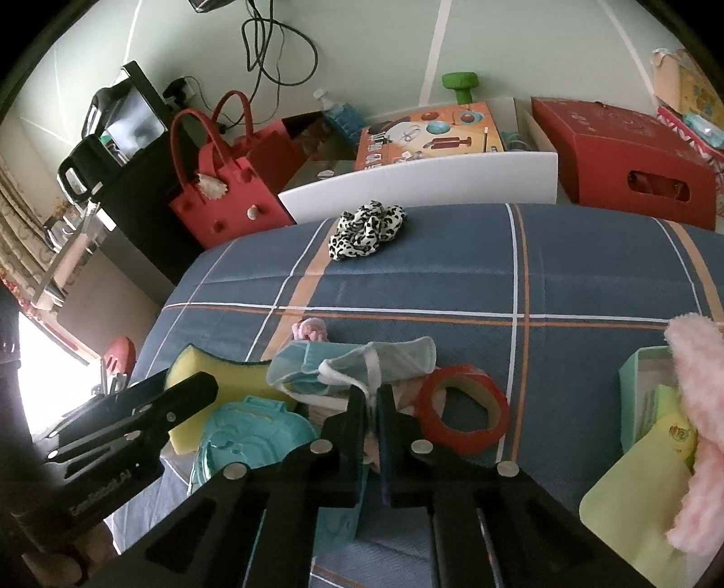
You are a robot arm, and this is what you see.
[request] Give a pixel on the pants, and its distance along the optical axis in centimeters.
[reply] The camera can't see the pants from here.
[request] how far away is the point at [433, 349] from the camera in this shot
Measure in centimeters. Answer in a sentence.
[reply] The range from the camera to the point at [433, 349] is 16.5 cm.
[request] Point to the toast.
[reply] This photo doesn't show any toast.
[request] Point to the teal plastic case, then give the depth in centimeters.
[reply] [244, 434], 11.6 cm
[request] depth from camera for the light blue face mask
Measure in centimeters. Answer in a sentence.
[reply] Relative to the camera, the light blue face mask sits at a depth of 13.2 cm.
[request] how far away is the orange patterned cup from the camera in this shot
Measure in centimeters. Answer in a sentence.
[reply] I'd need a view that shows the orange patterned cup, and this one doesn't.
